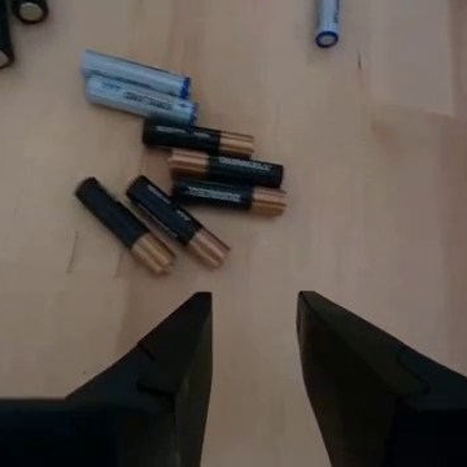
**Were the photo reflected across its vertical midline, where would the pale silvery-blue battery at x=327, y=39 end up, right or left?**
left

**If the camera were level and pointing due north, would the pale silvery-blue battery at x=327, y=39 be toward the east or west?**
east

